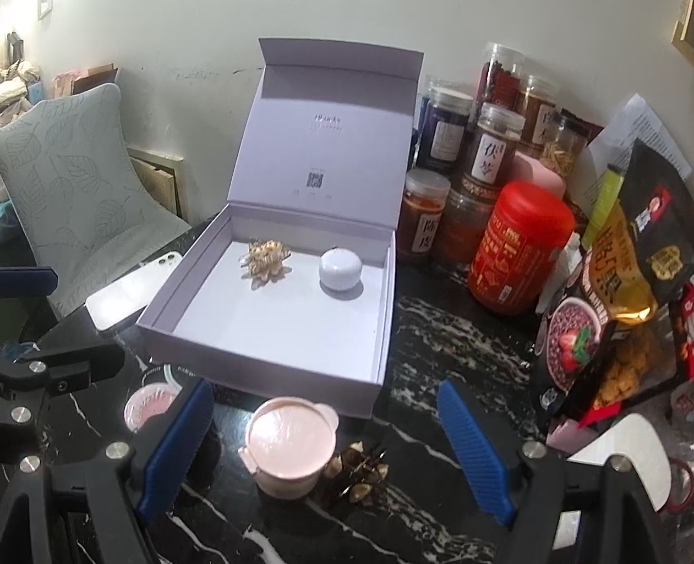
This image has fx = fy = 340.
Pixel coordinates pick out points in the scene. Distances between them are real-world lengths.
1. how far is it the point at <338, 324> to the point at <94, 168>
approx 33.3in
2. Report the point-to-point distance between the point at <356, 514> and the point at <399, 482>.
My estimate is 1.8in.
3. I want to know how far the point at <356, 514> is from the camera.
About 8.7in.
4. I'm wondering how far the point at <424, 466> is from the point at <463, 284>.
10.4in or so.
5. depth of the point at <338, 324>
14.4in or so.
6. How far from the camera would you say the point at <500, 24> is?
14.0in or so.
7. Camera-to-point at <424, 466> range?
It's 10.1in away.
